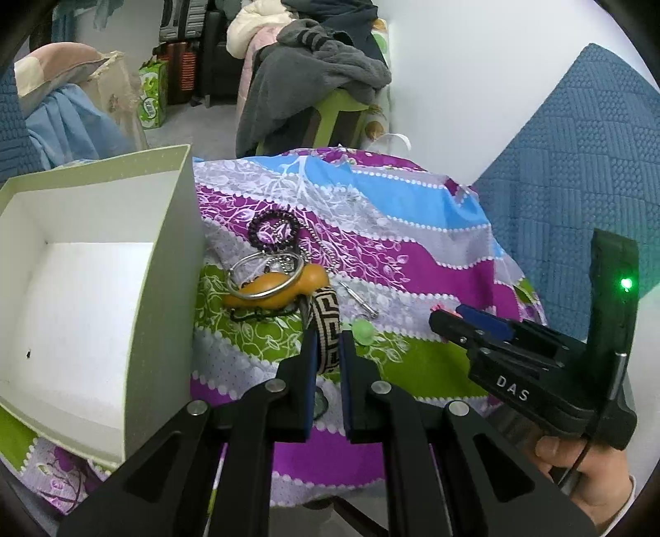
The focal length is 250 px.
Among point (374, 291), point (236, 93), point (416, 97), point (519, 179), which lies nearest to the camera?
point (374, 291)

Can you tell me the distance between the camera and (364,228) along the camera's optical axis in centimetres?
29.3

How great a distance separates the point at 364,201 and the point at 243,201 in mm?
138

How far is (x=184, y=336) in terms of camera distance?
5.67 inches

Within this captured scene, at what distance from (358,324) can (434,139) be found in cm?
59.9

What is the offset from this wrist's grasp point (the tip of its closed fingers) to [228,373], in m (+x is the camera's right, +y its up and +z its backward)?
(-0.070, -0.038, -0.032)

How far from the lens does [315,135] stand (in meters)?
0.627

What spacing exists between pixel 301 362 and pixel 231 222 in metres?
0.187

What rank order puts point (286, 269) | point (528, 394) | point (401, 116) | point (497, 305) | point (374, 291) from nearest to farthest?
1. point (528, 394)
2. point (286, 269)
3. point (374, 291)
4. point (497, 305)
5. point (401, 116)

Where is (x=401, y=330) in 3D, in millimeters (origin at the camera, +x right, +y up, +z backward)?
(73, -56, -236)

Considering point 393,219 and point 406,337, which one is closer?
point 406,337

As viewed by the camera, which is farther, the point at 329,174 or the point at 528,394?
the point at 329,174

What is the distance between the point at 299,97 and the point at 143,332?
0.629m

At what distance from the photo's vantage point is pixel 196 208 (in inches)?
6.77

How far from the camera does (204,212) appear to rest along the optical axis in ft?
0.694

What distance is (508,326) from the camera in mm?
161

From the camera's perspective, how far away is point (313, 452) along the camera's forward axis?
15.0 centimetres

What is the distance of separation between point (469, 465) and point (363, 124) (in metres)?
0.869

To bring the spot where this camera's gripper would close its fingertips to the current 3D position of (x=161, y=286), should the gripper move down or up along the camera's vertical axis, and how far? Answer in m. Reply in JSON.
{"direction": "up", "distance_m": 0.028}

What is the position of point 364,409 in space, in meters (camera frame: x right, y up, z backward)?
(0.012, -0.043, -0.071)

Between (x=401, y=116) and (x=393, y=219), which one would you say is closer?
(x=393, y=219)

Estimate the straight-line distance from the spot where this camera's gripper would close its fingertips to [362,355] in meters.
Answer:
0.088

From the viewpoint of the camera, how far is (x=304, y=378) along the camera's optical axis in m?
0.080

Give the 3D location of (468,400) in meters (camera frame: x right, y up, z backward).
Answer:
(0.143, -0.129, -0.202)

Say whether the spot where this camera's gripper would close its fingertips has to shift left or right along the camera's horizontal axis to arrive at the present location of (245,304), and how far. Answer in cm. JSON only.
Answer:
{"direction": "left", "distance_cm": 6.2}

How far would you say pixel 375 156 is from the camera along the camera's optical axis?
1.209 feet

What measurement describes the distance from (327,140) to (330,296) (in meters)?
0.627
